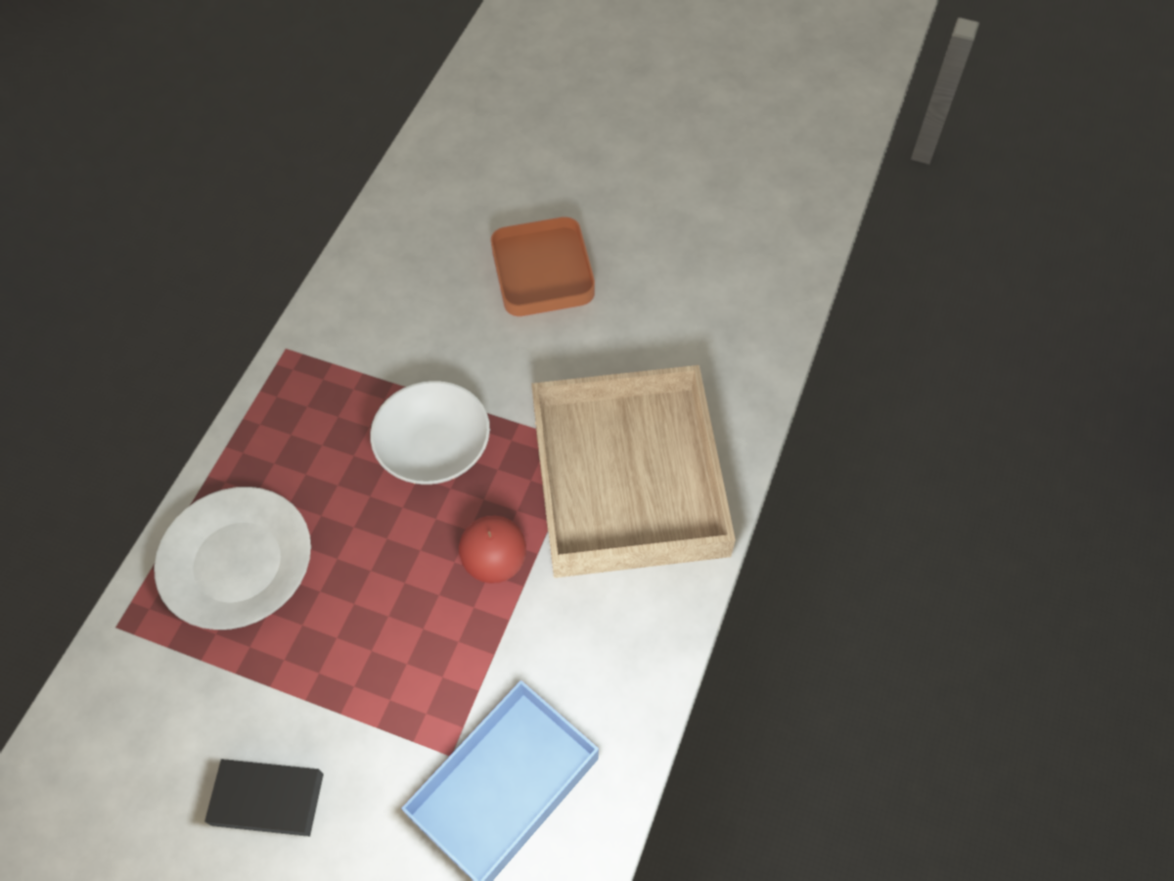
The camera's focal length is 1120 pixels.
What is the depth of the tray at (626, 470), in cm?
137.9
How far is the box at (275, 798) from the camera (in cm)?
119.4
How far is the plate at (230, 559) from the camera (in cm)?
126.9
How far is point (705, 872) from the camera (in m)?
1.960
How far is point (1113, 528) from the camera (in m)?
2.278
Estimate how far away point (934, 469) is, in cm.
235.0
